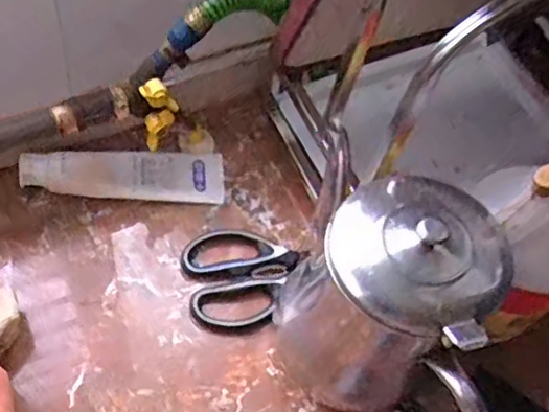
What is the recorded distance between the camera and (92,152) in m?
0.543

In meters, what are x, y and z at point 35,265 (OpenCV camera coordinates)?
(-0.202, 0.049, 0.513)

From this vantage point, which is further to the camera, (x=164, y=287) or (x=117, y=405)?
(x=164, y=287)

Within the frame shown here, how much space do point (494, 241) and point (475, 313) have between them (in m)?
0.052

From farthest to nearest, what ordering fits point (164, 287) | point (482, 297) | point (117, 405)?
point (164, 287) → point (117, 405) → point (482, 297)

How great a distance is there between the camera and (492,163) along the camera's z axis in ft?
1.907

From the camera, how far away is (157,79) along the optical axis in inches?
19.11

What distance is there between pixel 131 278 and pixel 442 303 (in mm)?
251

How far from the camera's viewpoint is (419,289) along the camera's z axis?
368 millimetres

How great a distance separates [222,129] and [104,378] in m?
0.258

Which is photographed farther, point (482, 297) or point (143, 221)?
point (143, 221)

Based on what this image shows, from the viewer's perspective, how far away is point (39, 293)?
0.498m

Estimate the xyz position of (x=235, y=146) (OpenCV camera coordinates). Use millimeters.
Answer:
(-38, -53, 603)

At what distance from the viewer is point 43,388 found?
17.82 inches

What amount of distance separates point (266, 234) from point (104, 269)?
0.466 feet

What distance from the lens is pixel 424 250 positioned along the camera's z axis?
1.216 ft

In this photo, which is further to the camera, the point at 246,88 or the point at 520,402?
the point at 246,88

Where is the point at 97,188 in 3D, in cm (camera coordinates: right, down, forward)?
(-15.3, -1.6, 54.1)

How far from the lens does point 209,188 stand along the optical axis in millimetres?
573

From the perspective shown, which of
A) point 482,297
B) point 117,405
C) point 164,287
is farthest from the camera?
point 164,287

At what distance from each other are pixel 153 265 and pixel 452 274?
245mm

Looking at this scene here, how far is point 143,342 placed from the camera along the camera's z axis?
48.9cm

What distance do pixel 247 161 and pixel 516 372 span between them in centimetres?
27.3
